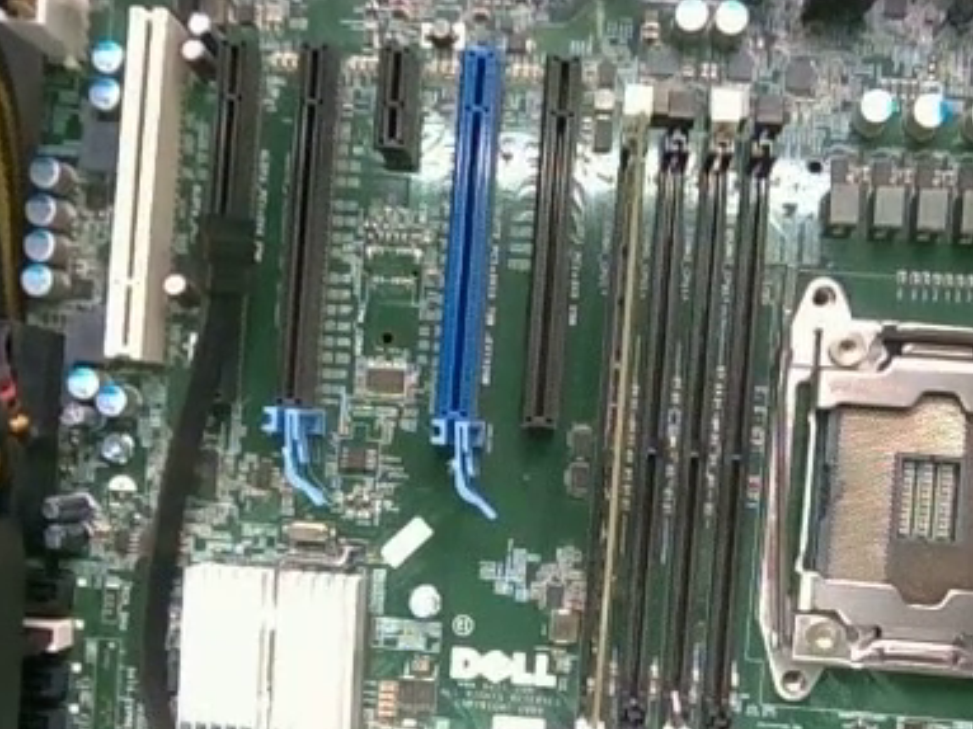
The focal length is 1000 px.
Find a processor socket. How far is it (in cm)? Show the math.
Position in the image: (941, 473)
Endpoints: (917, 672), (941, 325)
Span in pixels = sqrt((941 - 917)**2 + (672 - 325)**2) = 348 px
Actual span ~ 8.4 cm
Depth = focal length * actual span / span in pixels = 1000 * 8.4 / 348 = 24.1 cm
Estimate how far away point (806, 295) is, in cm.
24.6
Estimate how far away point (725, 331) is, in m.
0.247
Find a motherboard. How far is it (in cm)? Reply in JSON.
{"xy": [674, 402], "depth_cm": 24.8}
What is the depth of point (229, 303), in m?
0.244
